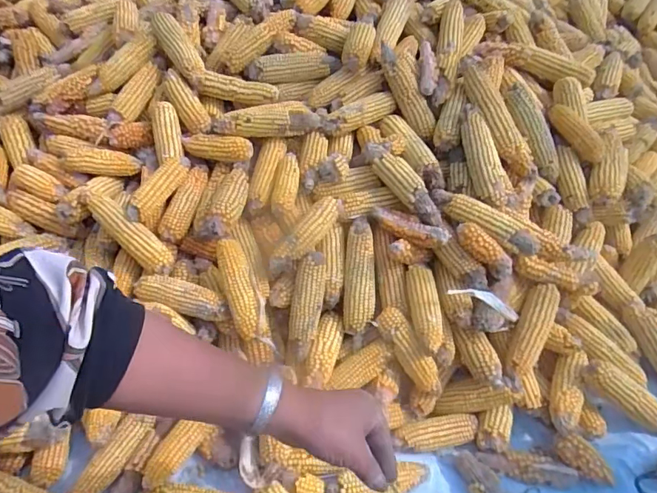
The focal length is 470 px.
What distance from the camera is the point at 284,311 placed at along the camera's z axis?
2.663 feet

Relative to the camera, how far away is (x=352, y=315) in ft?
2.555

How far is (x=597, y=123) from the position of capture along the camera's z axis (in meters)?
1.018

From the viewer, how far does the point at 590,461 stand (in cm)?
71.8

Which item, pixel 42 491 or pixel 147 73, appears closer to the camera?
pixel 42 491

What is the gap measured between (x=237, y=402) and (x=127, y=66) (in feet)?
2.464

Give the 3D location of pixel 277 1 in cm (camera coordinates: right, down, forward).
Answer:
(-11.2, -53.2, 102.4)

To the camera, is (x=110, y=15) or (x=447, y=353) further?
(x=110, y=15)

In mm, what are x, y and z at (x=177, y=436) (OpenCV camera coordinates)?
(-220, 277, 683)

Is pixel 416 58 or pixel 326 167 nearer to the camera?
pixel 326 167

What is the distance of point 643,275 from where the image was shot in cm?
91.2

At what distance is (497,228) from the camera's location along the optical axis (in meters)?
0.772

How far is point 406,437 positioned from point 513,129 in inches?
22.17

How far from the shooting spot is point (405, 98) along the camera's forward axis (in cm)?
90.1

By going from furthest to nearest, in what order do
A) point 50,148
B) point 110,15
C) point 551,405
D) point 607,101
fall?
point 607,101, point 110,15, point 50,148, point 551,405

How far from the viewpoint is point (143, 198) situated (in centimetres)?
75.6

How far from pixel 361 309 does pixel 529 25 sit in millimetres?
806

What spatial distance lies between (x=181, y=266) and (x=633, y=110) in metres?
1.039

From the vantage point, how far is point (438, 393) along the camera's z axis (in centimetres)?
75.8

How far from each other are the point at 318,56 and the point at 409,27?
9.50 inches

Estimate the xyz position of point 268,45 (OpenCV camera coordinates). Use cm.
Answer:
(-11.9, -39.5, 92.6)

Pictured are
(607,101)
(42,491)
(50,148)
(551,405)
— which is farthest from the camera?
(607,101)

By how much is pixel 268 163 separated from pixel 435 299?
373 mm
